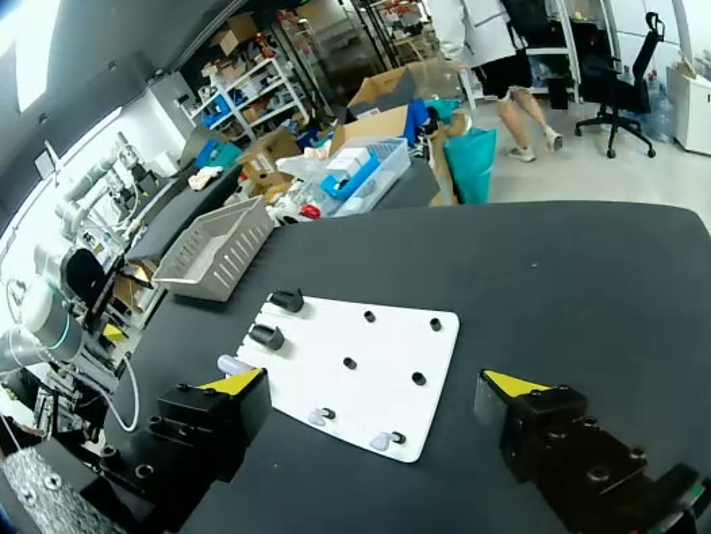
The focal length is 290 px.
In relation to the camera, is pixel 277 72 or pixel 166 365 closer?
pixel 166 365

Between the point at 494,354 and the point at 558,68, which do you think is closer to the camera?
the point at 494,354

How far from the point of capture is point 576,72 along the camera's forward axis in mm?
1559

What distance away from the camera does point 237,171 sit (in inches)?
57.42

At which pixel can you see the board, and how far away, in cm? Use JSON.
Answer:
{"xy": [381, 337], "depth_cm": 30.6}

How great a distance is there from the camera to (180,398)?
0.065 meters

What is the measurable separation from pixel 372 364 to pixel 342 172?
0.621 meters

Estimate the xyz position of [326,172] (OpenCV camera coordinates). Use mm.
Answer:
(-92, -291, 841)

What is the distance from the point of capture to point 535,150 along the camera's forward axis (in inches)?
62.97

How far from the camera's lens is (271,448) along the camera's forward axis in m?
0.275

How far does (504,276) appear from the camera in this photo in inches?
11.49

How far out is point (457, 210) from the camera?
1.311 ft

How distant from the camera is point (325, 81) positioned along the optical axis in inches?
124.57

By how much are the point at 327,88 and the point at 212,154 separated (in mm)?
1698

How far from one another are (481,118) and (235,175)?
7.189 feet

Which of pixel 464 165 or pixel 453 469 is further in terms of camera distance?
pixel 464 165

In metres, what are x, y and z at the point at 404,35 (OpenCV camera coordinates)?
(0.625, -3.242, 2.974)

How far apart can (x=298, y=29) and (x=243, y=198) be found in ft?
9.056
